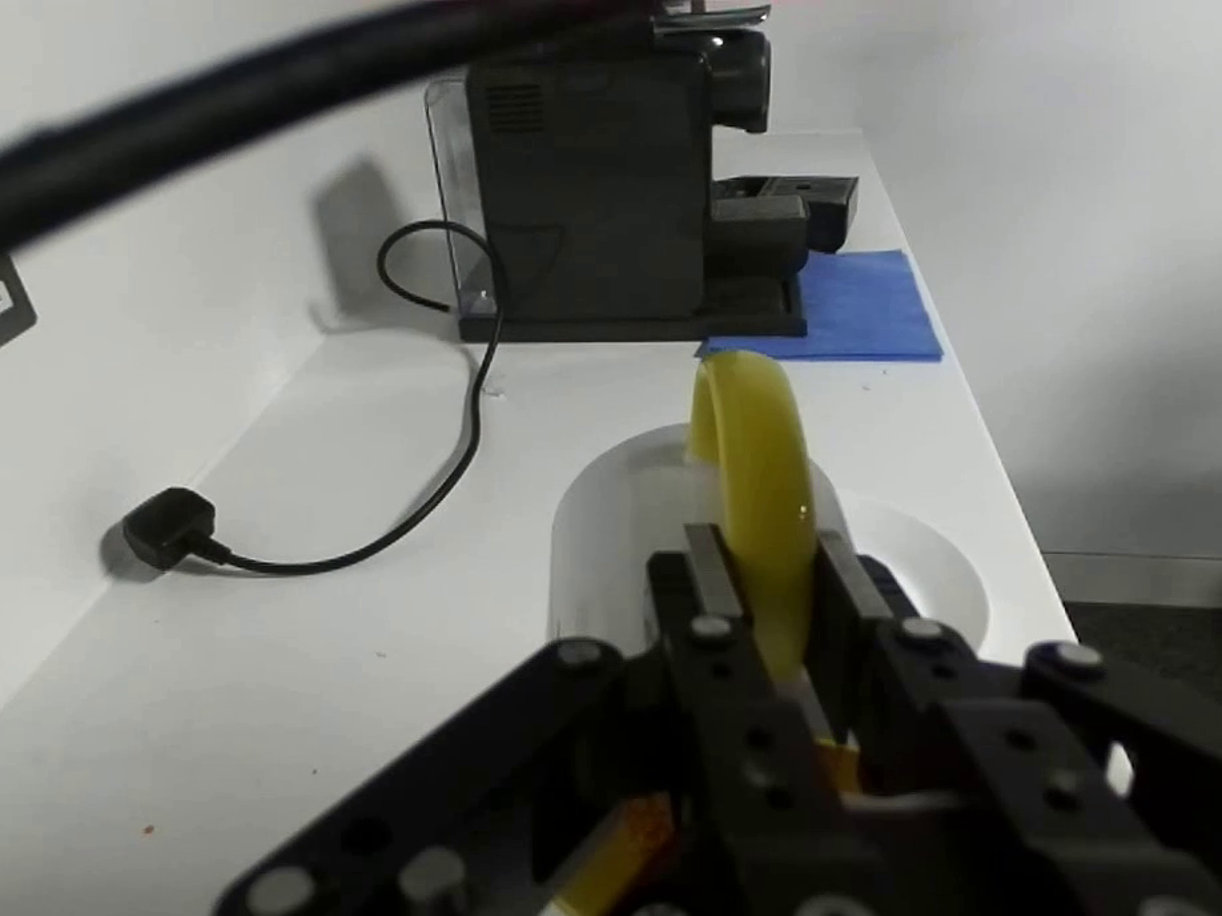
Q: Before the grasp: does the yellow handle at <747, 428> fit within a 40 millimetres grip aperture? Reply YES or NO.
A: YES
Q: how long is the thing, the yellow handle at <747, 428>
In mm, please.
A: 59 millimetres
Q: please estimate depth for the blue cloth at <865, 314>
In mm, please.
A: 827 millimetres
